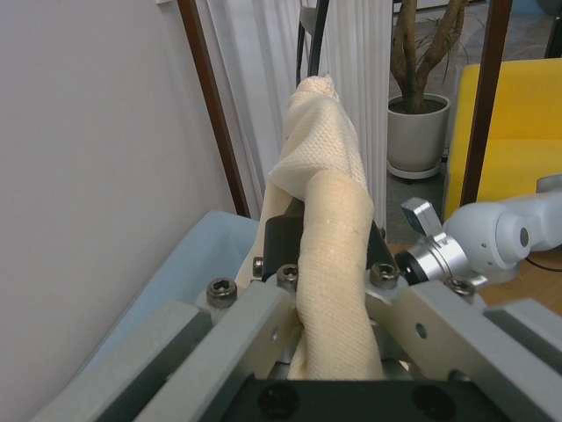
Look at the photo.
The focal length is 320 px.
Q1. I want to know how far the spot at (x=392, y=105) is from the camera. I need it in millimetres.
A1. 2000 mm

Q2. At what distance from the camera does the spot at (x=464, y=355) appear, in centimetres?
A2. 8.3 cm

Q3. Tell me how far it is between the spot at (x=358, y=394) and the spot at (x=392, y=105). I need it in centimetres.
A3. 217.1 cm

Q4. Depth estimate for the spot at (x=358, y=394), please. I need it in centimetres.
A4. 7.4 cm

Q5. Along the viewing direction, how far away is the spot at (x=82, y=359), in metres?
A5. 0.545 m

